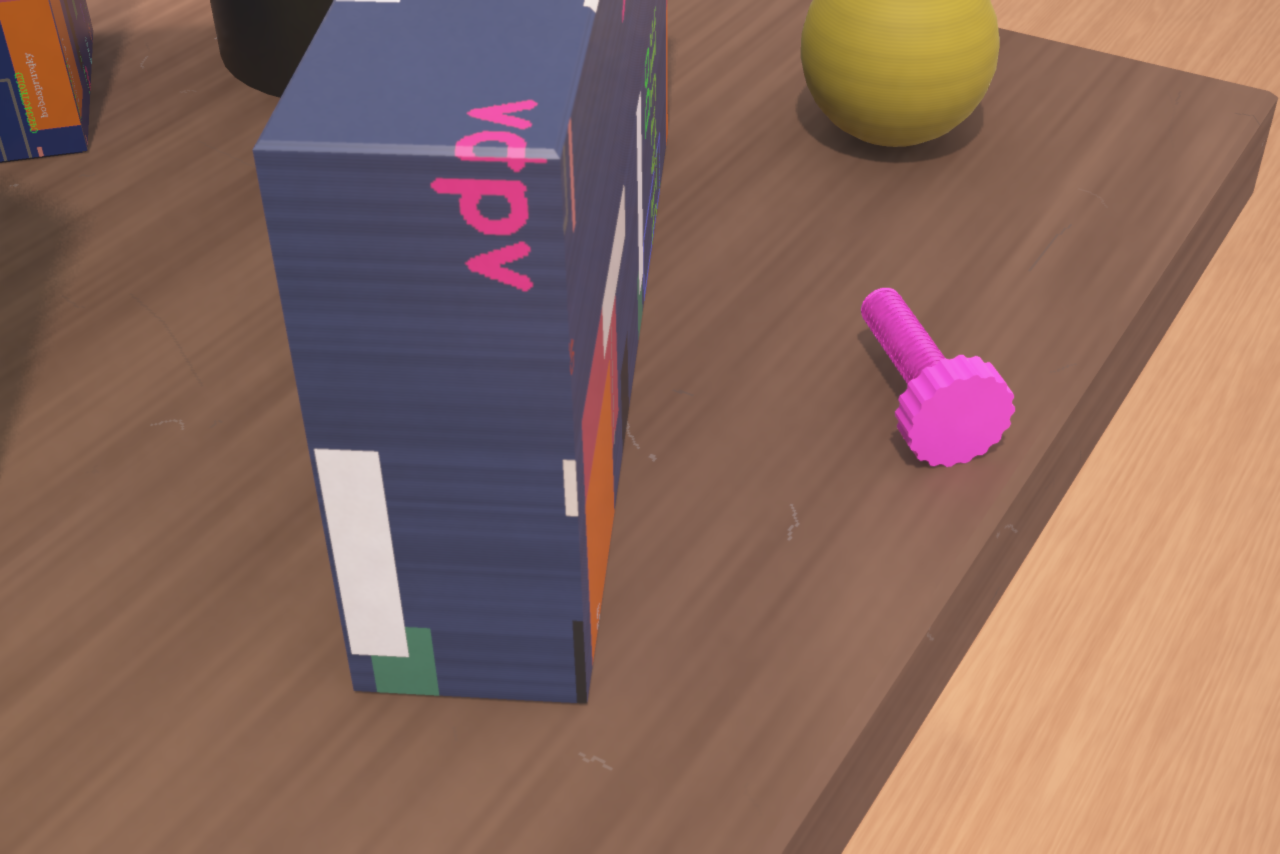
Input: Find the distance between the bolt at pixel (939, 389) and the camera.
Output: 260 mm.
Input: how far pixel (1136, 704) from the bolt at pixel (939, 389)
Output: 948 mm
Input: In this picture, how far from the camera is the box at pixel (468, 321)?
Output: It's 190 mm away.
Input: Report the depth value at pixel (418, 629).
Output: Approximately 224 mm.
Input: From the camera, how far is pixel (640, 479)?
Output: 271 mm or so.
Input: If I'm looking through this camera, how far away is pixel (1219, 415)?
Output: 1387 mm, roughly.
Input: What distance is there between the box at pixel (468, 321) and pixel (458, 670)?
Output: I'd say 62 mm.
